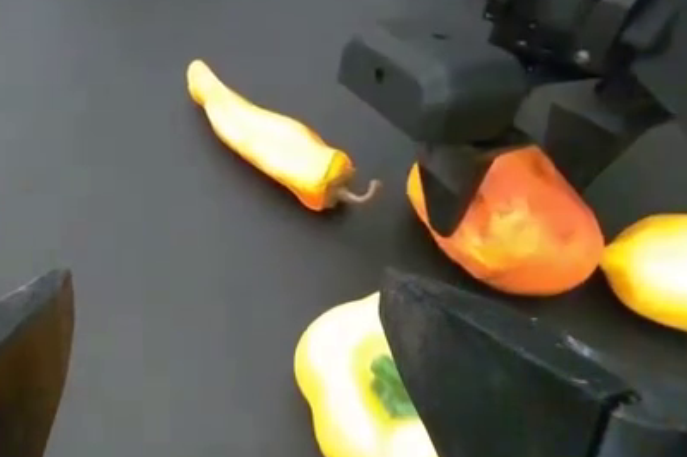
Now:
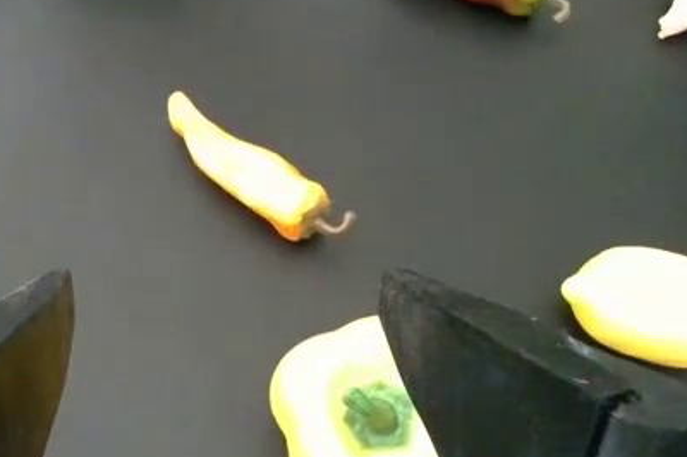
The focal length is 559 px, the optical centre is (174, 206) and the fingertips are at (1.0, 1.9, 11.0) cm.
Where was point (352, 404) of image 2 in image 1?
[380, 371]
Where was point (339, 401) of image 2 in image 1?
[366, 368]
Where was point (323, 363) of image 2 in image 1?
[349, 332]
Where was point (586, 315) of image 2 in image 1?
[625, 286]
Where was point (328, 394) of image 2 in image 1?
[355, 362]
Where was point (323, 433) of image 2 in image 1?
[350, 403]
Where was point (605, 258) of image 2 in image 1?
[647, 226]
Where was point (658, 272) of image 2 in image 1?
out of view
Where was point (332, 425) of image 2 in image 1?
[359, 393]
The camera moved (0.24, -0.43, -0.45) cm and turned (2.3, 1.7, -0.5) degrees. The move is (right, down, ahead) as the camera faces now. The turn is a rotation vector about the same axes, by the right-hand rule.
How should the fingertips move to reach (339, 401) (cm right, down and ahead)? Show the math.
Same point in image 1: (366, 368)
Lens distortion: small
Corrected for the turn = (366, 368) rotated by (-2.3, -1.7, 0.5) degrees = (348, 393)
Disparity in x = 348 - 339 = 9 px, too small to triangulate
Estimated depth ≈ 21.3 cm
Right of the camera = (x - centre x) * depth / focal length = (339 - 174) * 21.3 / 559 = 6.3 cm
Down from the camera = (y - centre y) * depth / focal length = (401 - 206) * 21.3 / 559 = 7.4 cm
From the fingertips = (right, down, depth) - fingertips = (6.3, 7.4, 21.3) - (1.0, 1.9, 11.0) = (5.3, 5.5, 10.3) cm
Would closing now pinch that exact spot? no
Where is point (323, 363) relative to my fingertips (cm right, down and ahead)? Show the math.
Same point in image 1: (349, 332)
Lens distortion: small
Corrected for the turn = (349, 332) rotated by (-2.3, -1.7, 0.5) degrees = (331, 356)
Disparity in x = 331 - 323 = 8 px, too small to triangulate
Estimated depth ≈ 22.1 cm
Right of the camera = (x - centre x) * depth / focal length = (323 - 174) * 22.1 / 559 = 5.9 cm
Down from the camera = (y - centre y) * depth / focal length = (363 - 206) * 22.1 / 559 = 6.2 cm
From the fingertips = (right, down, depth) - fingertips = (5.9, 6.2, 22.1) - (1.0, 1.9, 11.0) = (4.9, 4.3, 11.1) cm
Would closing now pinch that exact spot? no
